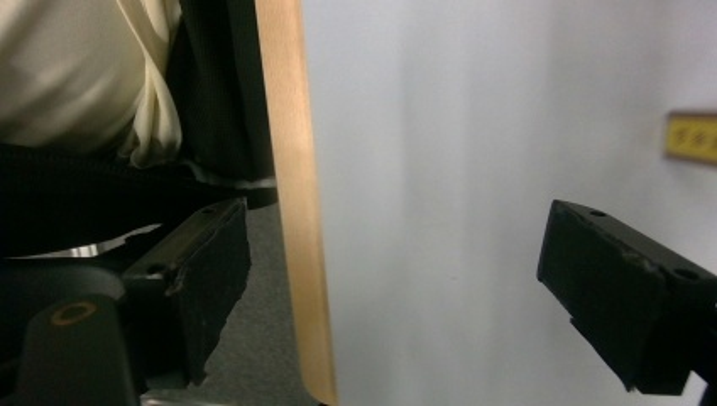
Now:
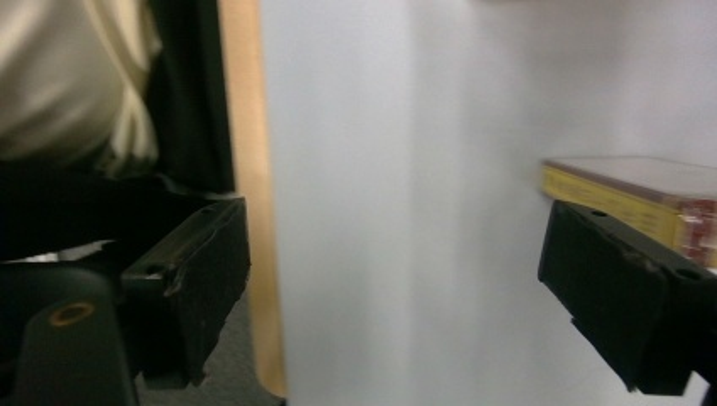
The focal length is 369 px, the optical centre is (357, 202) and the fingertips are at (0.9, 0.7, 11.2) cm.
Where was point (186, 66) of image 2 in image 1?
[210, 33]
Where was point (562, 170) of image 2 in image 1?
[701, 118]
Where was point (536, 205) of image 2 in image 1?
[658, 174]
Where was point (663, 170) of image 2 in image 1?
out of view
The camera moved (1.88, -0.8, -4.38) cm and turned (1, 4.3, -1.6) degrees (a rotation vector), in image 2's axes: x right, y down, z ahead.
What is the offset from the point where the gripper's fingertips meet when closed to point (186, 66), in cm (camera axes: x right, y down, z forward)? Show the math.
In image 1: (210, 33)
Lens distortion: small
With the camera's turn undone = (210, 33) rotated by (-1, -4.3, 1.6) degrees = (183, 31)
Disparity in y = 31 - 66 = -35 px
Pixels from centre = 31 - 202 = -171 px
Depth = (focal length * move down - pixels from centre * move ahead) / disparity = (369 * (-0.8) - (-171) * (-4.38)) / (-35) = (-295.2 - 748.98) / (-35) = -1044.18 / (-35) = 29.8 cm
Right of the camera = (x - centre x) * depth / focal length = (186 - 357) * 29.8 / 369 = -13.8 cm
Down from the camera = (y - centre y) * depth / focal length = (66 - 202) * 29.8 / 369 = -11.0 cm
From the fingertips = (right, down, depth) - fingertips = (-13.8, -11.0, 29.8) - (0.9, 0.7, 11.2) = (-14.7, -11.7, 18.6) cm
If I closed now, would that point be between the fingertips? no
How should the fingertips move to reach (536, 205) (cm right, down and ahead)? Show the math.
In image 1: (658, 174)
Lens distortion: small
With the camera's turn undone = (658, 174) rotated by (-1, -4.3, 1.6) degrees = (615, 189)
Disparity in x = 615 - 536 = 79 px
Pixels from centre = 615 - 357 = 258 px
Depth = (focal length * move right - pixels from centre * move ahead) / disparity = (369 * 1.88 - 258 * (-4.38)) / 79 = (693.72 - (-1130.04)) / 79 = 1823.76 / 79 = 23.1 cm
Right of the camera = (x - centre x) * depth / focal length = (536 - 357) * 23.1 / 369 = 11.2 cm
Down from the camera = (y - centre y) * depth / focal length = (205 - 202) * 23.1 / 369 = 0.2 cm
From the fingertips = (right, down, depth) - fingertips = (11.2, 0.2, 23.1) - (0.9, 0.7, 11.2) = (10.3, -0.5, 11.9) cm
If I closed now, would that point be between the fingertips? no
